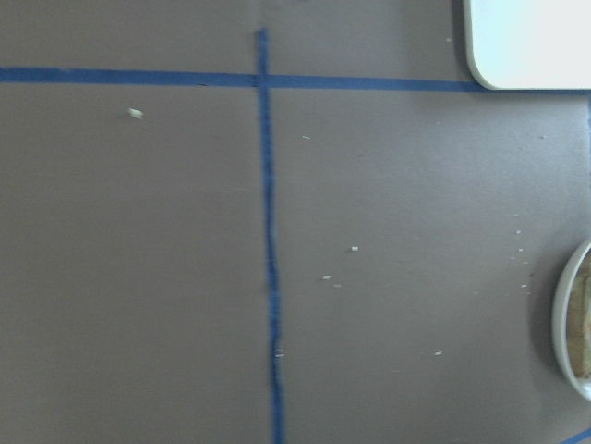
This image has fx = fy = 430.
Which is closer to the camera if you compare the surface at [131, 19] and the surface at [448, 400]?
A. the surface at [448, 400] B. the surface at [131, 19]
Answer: B
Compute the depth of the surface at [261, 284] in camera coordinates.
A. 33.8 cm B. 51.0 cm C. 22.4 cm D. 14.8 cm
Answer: A
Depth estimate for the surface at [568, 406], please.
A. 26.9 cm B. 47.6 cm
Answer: B
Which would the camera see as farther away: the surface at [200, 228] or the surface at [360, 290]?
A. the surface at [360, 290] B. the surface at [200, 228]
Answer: A
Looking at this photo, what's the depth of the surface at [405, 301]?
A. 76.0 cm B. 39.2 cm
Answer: B
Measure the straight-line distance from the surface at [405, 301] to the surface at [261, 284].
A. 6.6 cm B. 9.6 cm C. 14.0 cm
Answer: C
